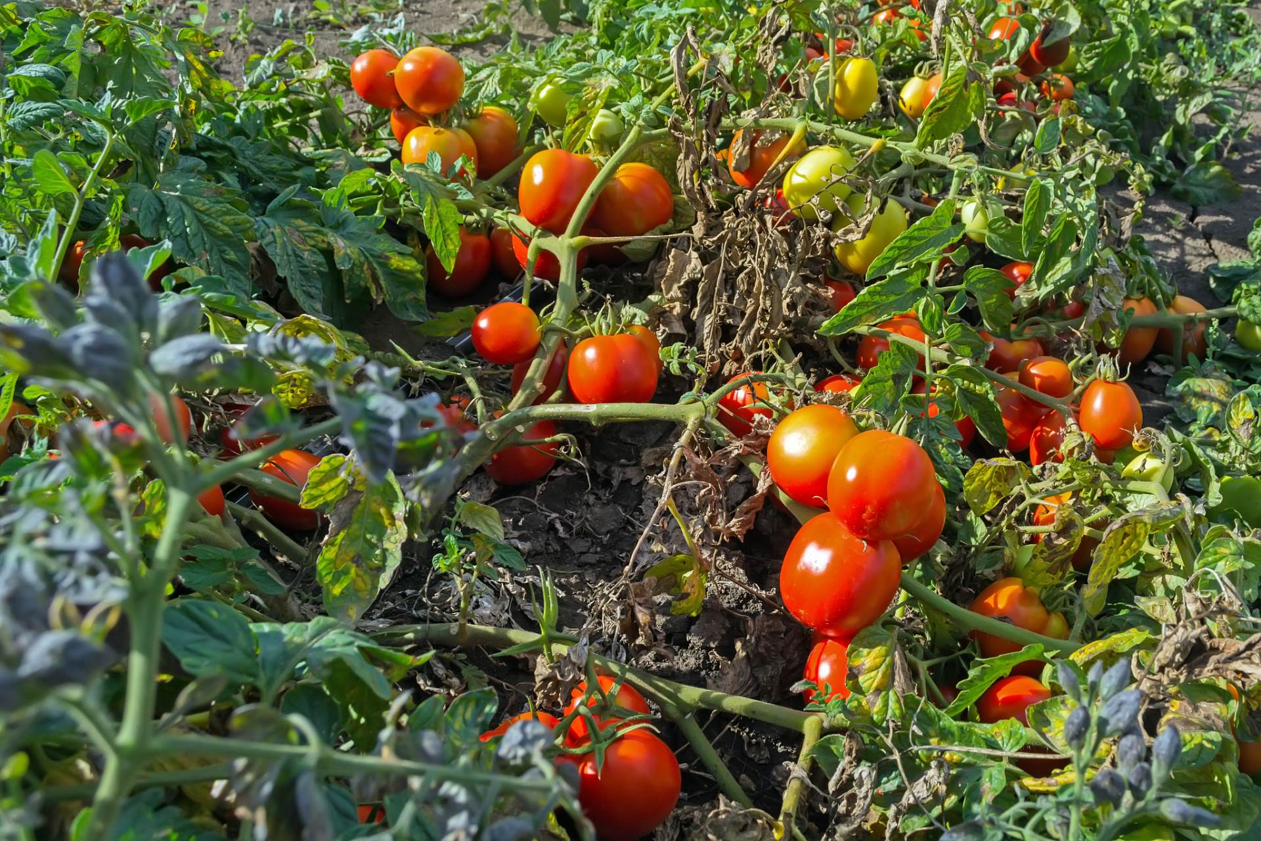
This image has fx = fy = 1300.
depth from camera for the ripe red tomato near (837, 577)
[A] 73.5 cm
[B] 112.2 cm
[A] 73.5 cm
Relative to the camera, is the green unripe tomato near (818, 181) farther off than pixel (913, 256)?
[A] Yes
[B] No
[A] Yes
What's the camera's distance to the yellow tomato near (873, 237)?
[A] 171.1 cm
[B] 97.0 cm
[B] 97.0 cm
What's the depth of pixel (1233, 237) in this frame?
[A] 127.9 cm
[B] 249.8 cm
[A] 127.9 cm
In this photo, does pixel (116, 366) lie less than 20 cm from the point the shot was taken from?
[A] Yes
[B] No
[B] No
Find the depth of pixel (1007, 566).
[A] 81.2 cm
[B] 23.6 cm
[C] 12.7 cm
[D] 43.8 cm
[A] 81.2 cm
